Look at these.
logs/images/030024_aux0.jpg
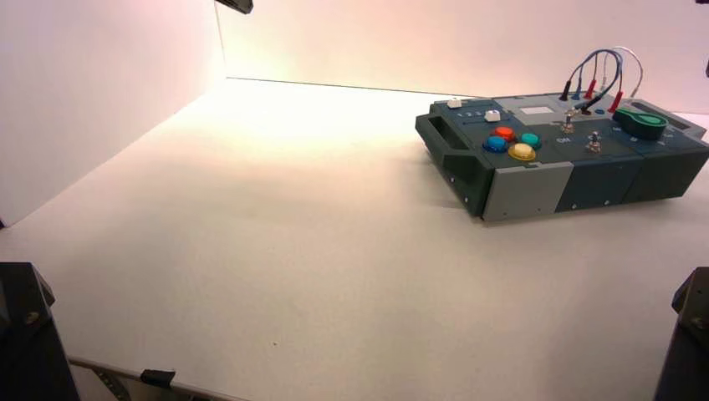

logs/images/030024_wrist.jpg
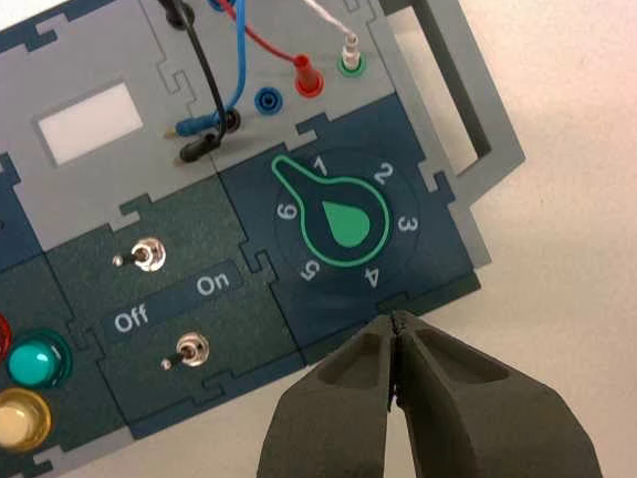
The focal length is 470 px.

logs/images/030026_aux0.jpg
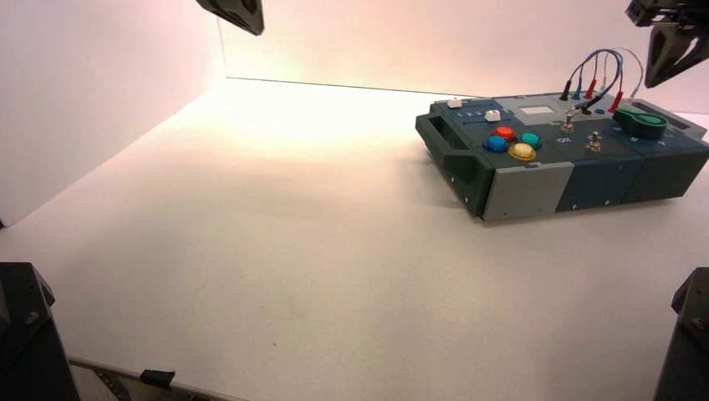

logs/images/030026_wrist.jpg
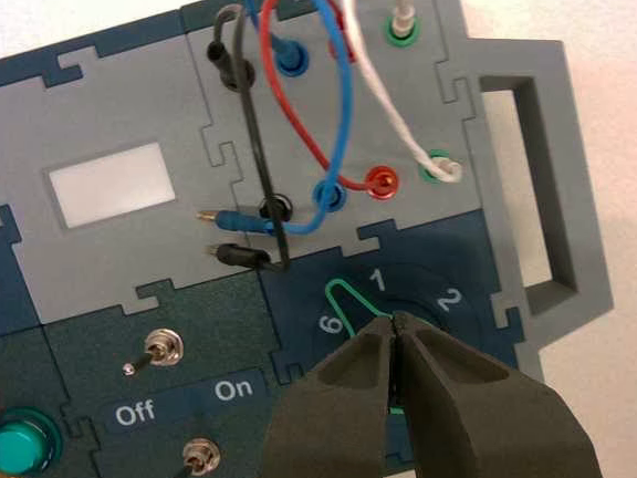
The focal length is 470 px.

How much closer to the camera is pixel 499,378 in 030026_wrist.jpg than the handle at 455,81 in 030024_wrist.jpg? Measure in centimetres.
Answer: 15.3
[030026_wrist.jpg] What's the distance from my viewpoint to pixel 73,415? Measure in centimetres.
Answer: 21.8
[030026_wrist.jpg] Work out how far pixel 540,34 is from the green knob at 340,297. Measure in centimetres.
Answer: 19.2
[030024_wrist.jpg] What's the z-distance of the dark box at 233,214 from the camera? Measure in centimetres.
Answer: 24.2
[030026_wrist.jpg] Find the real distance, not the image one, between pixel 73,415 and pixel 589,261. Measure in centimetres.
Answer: 23.6
